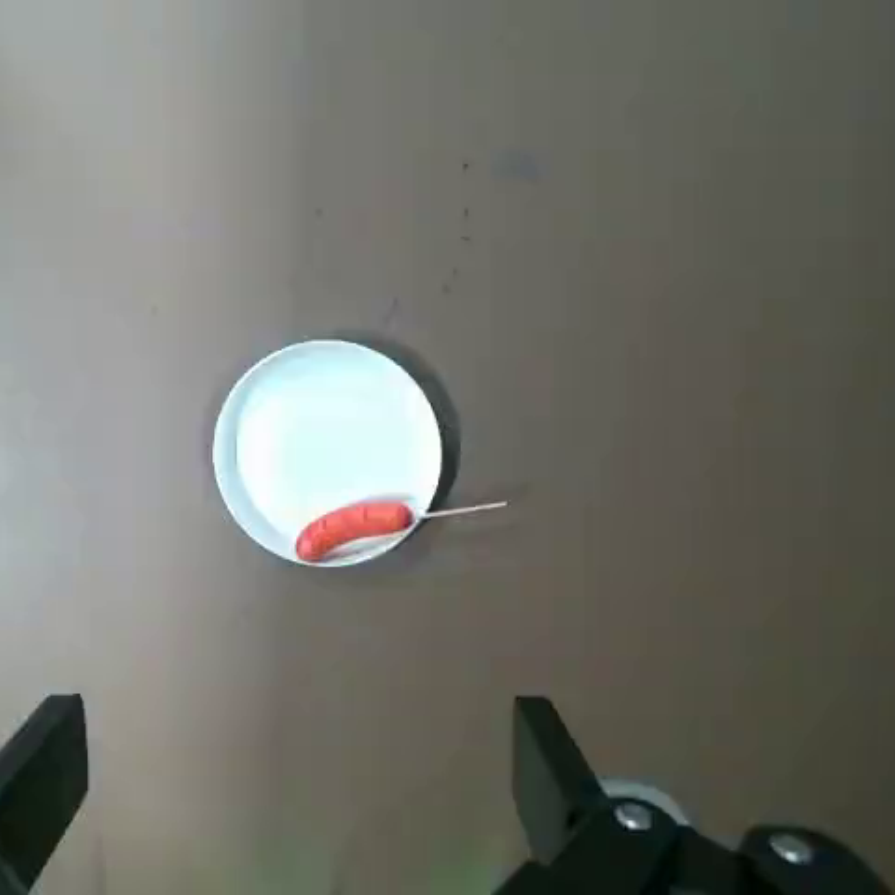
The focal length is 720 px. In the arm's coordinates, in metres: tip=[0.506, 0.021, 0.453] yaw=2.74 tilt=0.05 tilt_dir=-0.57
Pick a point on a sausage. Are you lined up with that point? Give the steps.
Sausage: pixel (371, 517)
Going straight down, the gripper lands at: (362, 458)
Gap right in the picture ≈ 0.008 m
Gap up in the picture ≈ -0.044 m
Picture right, in the arm's axes = (cos(yaw), sin(yaw)) = (cos(2.74), sin(2.74)) = (-0.920, 0.391)
Picture up, in the arm's axes = (-sin(yaw), cos(yaw)) = (-0.391, -0.920)
Move = gap right × picture right + gap up × picture up = 0.008 × (-0.920, 0.391) + (-0.044) × (-0.391, -0.920) = (0.010, 0.044) m
Goal = tip + move = (0.506, 0.021) + (0.010, 0.044) = (0.516, 0.065) m
Distance to move = √(0.010² + 0.044²) = 0.045 m
Lined up (within 0.02 m)? 0.045 ≥ 0.02, so no
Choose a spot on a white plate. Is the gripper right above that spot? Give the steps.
White plate: pixel (327, 427)
Going straight down, the gripper lands at: (362, 458)
Gap right in the picture ≈ -0.028 m
Gap up in the picture ≈ 0.026 m
Picture right, in the arm's axes = (cos(yaw), sin(yaw)) = (cos(2.74), sin(2.74)) = (-0.920, 0.391)
Picture up, in the arm's axes = (-sin(yaw), cos(yaw)) = (-0.391, -0.920)
Move = gap right × picture right + gap up × picture up = -0.028 × (-0.920, 0.391) + 0.026 × (-0.391, -0.920) = (0.016, -0.035) m
Goal = tip + move = (0.506, 0.021) + (0.016, -0.035) = (0.522, -0.014) m
Distance to move = √(0.016² + (-0.035)²) = 0.038 m
Lined up (within 0.02 m)? 0.038 ≥ 0.02, so no
